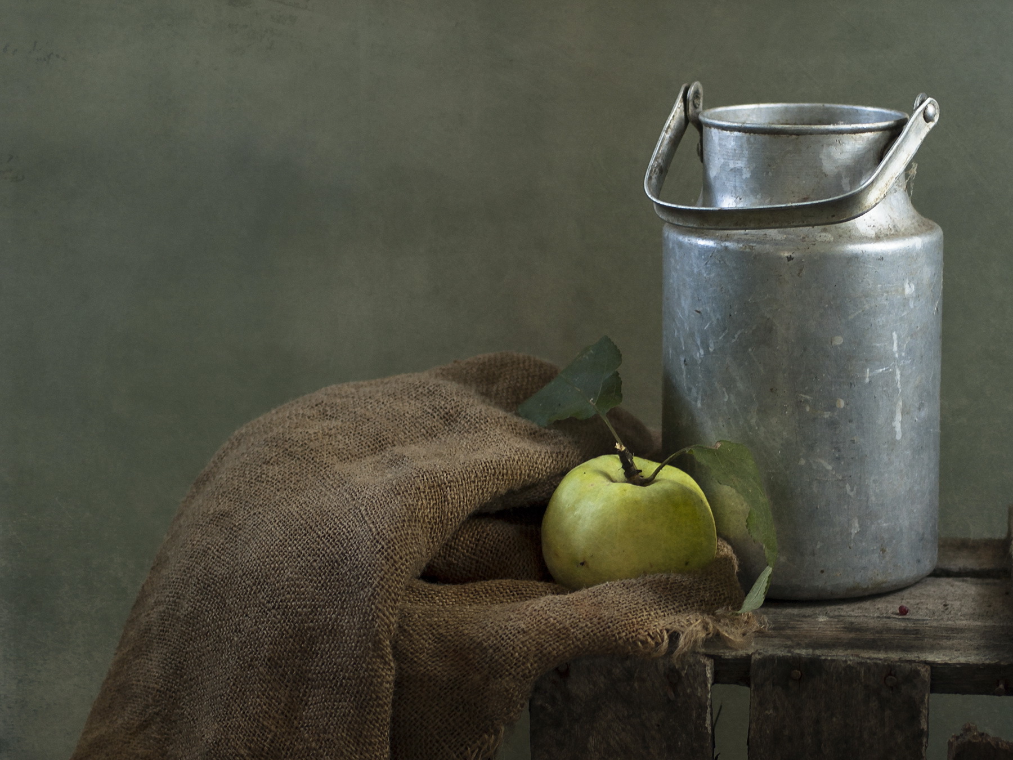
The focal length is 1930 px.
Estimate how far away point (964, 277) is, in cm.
125.7
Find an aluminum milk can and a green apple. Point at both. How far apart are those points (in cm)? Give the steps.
Aluminum milk can: at (808, 330), depth: about 94.9 cm
Green apple: at (626, 524), depth: about 93.8 cm
Difference across the image: about 13.0 cm
Depth difference = 94.9 - 93.8 = 1.1 cm
Total distance = sqrt(difference across the image^2 + depth difference^2) = sqrt(13.0^2 + 1.1^2) = 13.0 cm
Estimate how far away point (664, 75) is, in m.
1.256
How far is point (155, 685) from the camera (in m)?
0.946
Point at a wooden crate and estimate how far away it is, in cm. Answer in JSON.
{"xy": [836, 713], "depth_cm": 91.2}
